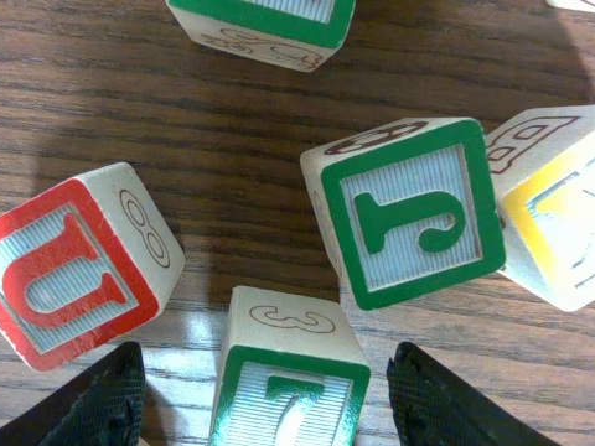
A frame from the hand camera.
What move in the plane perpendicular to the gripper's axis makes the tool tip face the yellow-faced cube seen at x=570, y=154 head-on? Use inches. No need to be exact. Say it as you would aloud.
right: two inches, up: two inches
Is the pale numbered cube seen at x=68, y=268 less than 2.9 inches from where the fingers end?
yes
